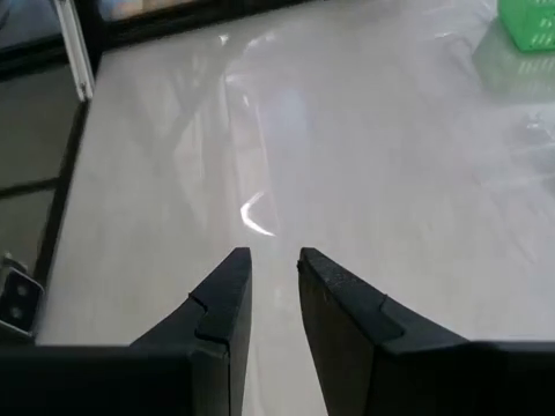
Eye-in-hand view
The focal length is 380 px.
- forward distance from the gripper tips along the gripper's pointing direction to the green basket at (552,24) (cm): 30.9
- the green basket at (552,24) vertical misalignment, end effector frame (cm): up by 9.3
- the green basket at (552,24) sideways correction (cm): right by 28.8
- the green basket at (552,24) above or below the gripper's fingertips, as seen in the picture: above
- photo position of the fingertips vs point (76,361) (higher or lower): higher
